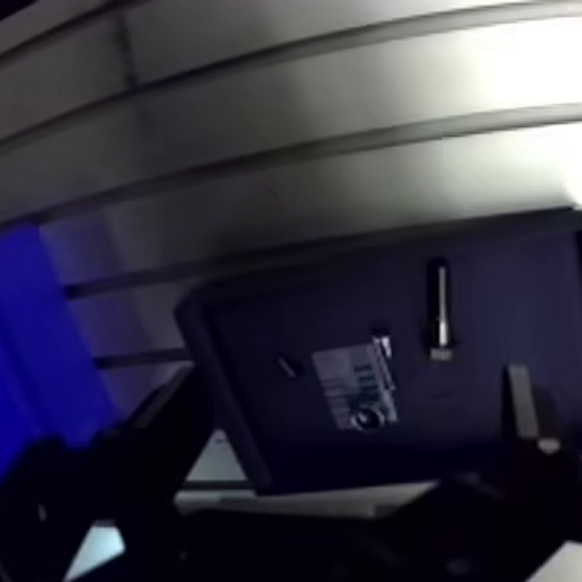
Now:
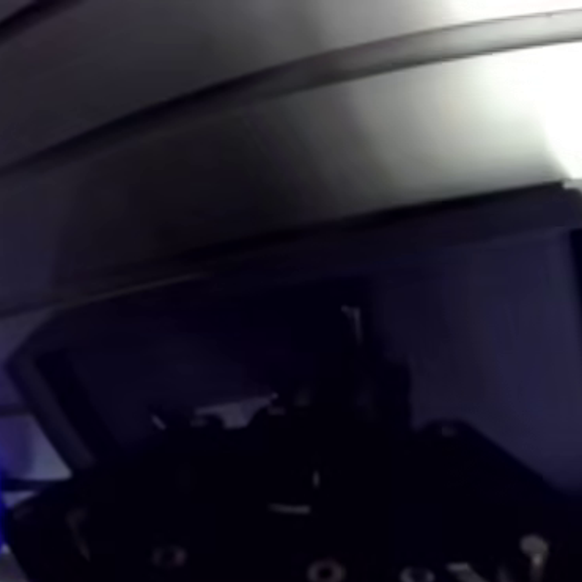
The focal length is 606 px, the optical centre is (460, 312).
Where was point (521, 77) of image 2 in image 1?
[552, 141]
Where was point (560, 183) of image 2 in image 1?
[571, 207]
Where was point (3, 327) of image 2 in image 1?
[156, 290]
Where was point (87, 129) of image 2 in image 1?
[259, 150]
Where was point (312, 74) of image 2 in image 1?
[423, 130]
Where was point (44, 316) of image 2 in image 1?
[197, 282]
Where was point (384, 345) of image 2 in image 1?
[457, 307]
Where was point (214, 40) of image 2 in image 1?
[363, 102]
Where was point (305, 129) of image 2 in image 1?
[418, 164]
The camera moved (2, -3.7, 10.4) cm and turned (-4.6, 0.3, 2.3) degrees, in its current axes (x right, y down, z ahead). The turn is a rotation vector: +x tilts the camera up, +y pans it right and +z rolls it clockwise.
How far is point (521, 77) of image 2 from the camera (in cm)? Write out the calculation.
Same point in image 1: (552, 141)
Lens distortion: too large to triangulate
Depth by eye ≈ 15.8 cm
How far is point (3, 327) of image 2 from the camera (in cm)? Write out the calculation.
Same point in image 1: (156, 290)
Lens distortion: too large to triangulate
Depth by eye ≈ 20.2 cm
